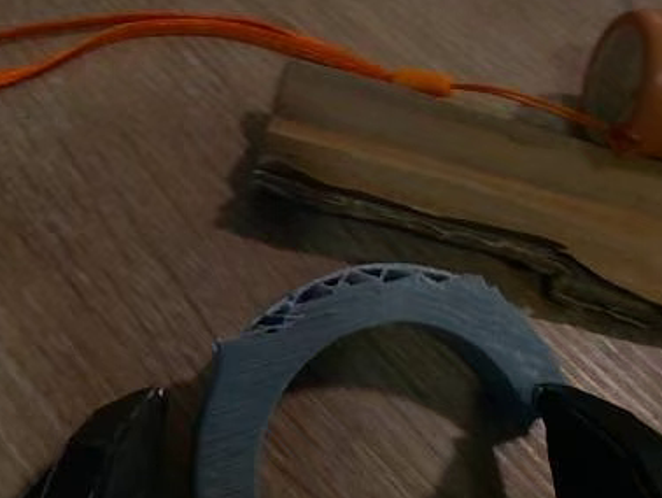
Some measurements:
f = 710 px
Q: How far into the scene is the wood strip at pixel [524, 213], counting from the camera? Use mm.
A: That's 129 mm.
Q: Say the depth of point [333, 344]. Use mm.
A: Its depth is about 117 mm.
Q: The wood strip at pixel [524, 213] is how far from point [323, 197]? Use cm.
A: approx 3.6 cm
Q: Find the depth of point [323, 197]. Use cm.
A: Roughly 12.4 cm from the viewpoint.
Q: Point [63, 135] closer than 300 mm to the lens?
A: Yep
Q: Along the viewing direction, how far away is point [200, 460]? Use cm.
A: Maybe 9.5 cm.
